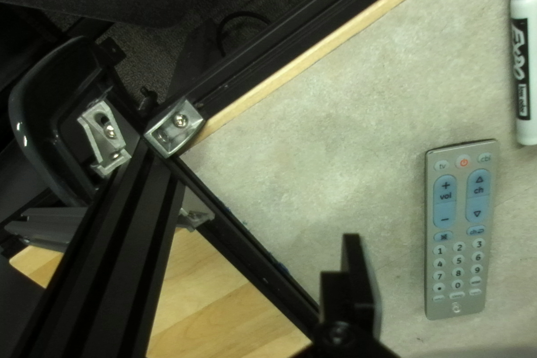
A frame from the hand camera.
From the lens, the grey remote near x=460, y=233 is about 34 centimeters away.
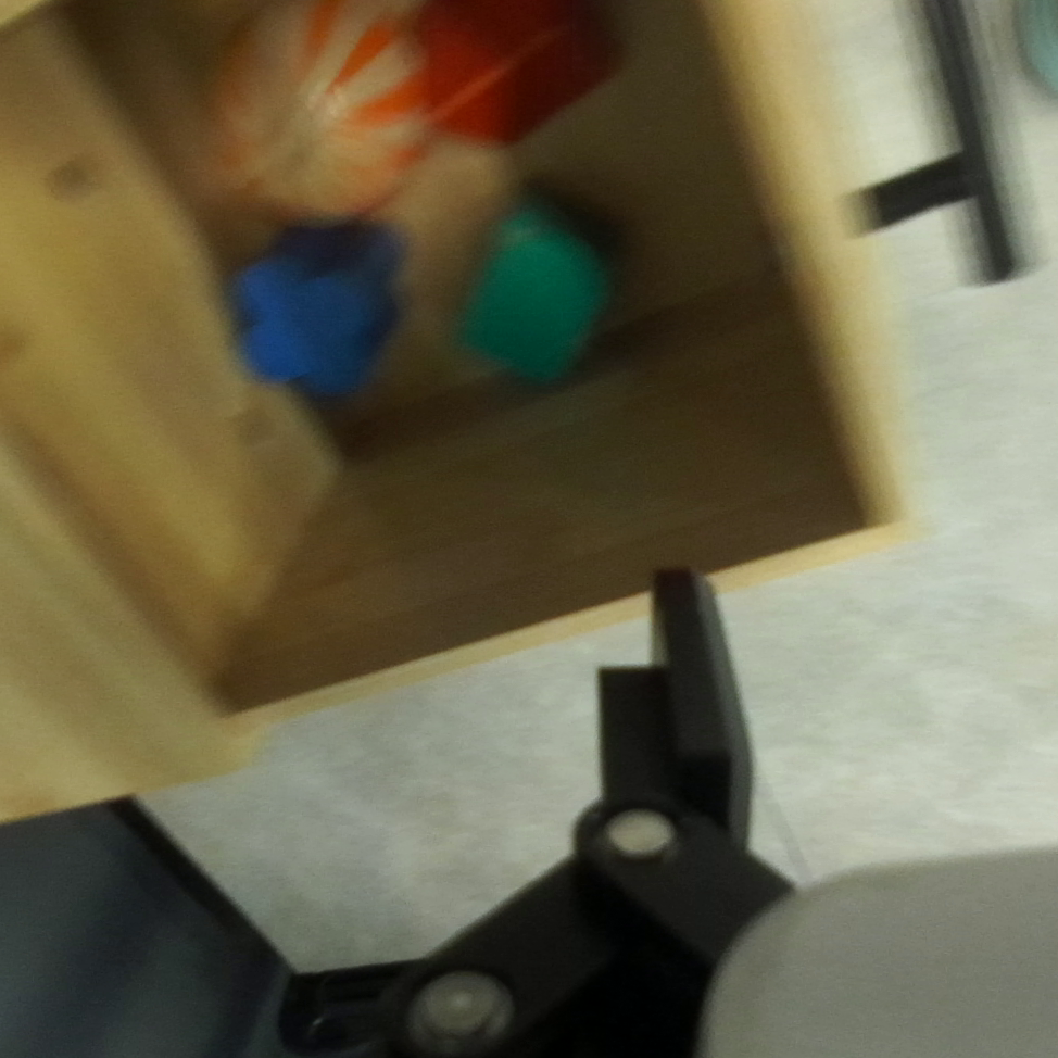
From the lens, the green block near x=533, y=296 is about 33 centimeters away.
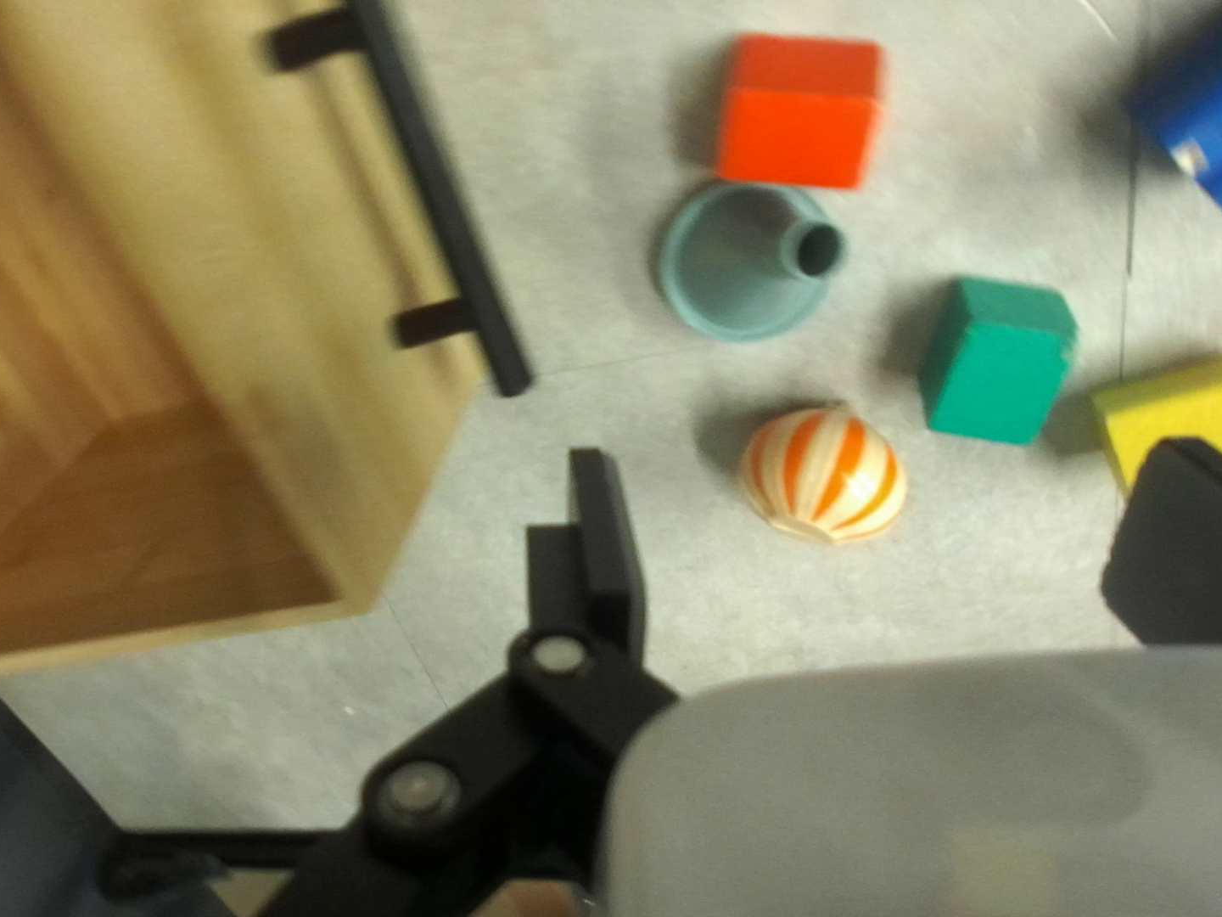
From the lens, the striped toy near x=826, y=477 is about 29 centimeters away.
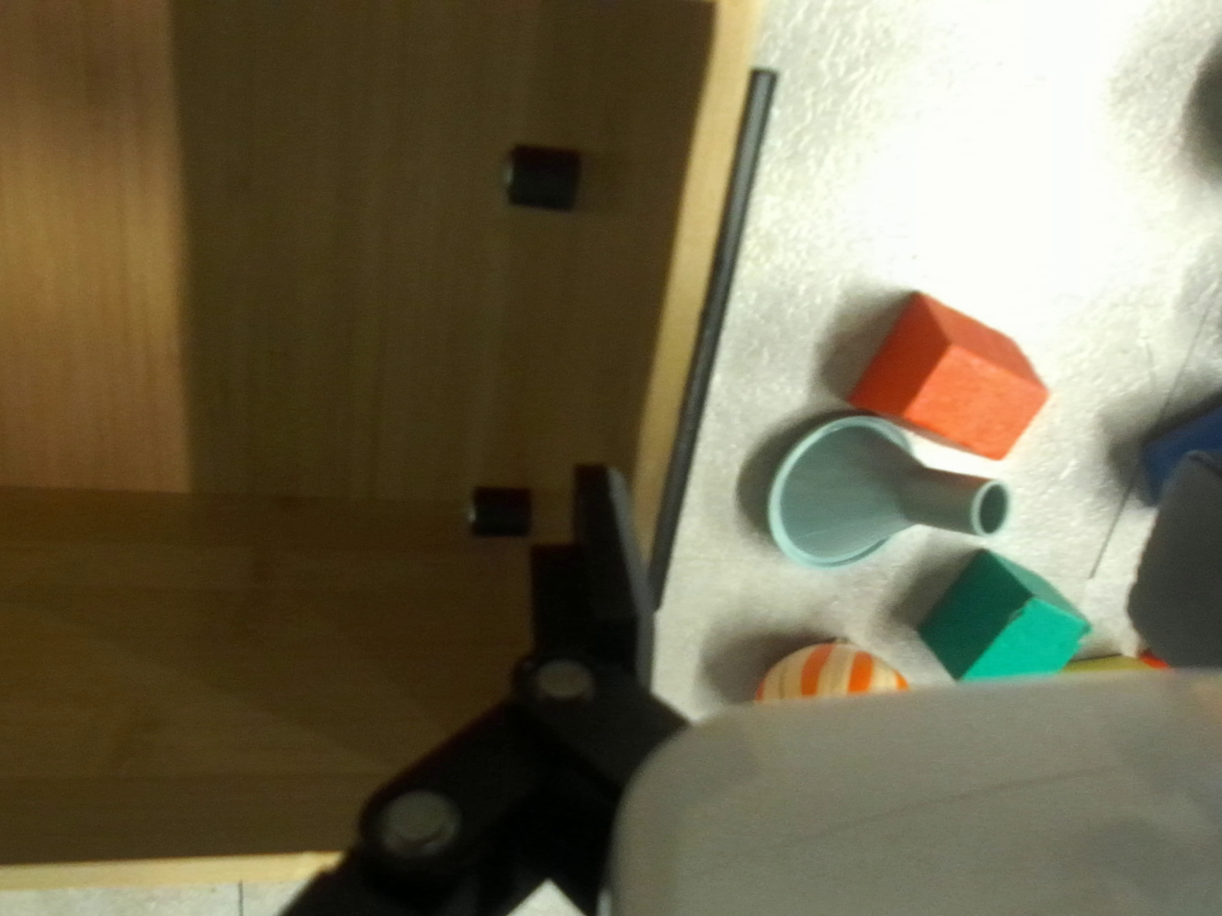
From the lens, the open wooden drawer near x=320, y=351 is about 26 centimeters away.
